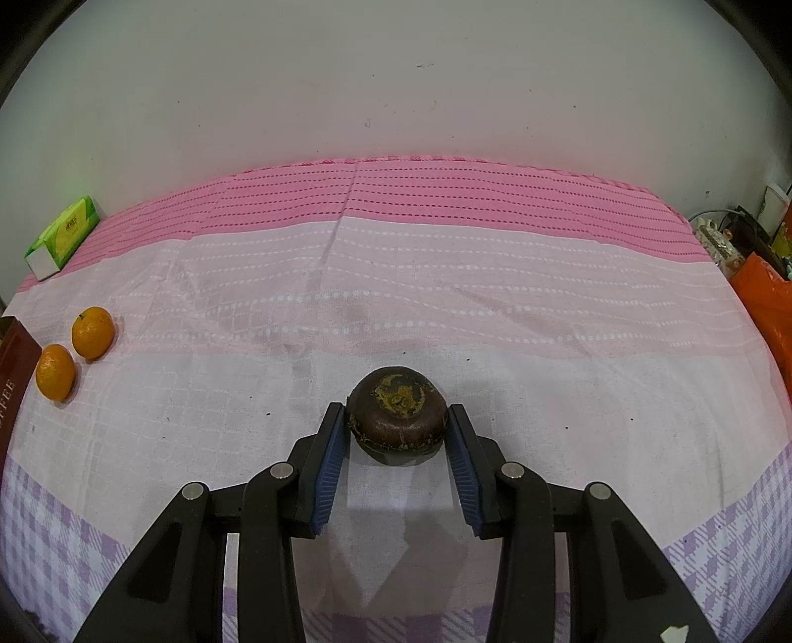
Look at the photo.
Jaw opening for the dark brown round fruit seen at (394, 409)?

About 4cm, judging by the image.

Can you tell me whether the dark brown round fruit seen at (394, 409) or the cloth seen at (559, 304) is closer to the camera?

The dark brown round fruit is nearer.

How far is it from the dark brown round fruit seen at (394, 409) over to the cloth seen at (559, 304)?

Best guess: 13cm.

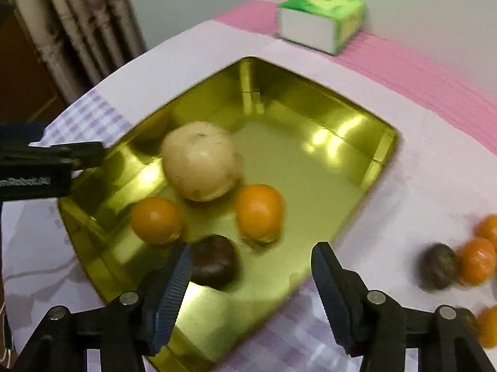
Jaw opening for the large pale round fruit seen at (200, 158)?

About 6cm, judging by the image.

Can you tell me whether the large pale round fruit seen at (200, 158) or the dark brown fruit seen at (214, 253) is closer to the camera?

The dark brown fruit is nearer.

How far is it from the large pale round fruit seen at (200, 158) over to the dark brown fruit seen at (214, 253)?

Best guess: 7cm.

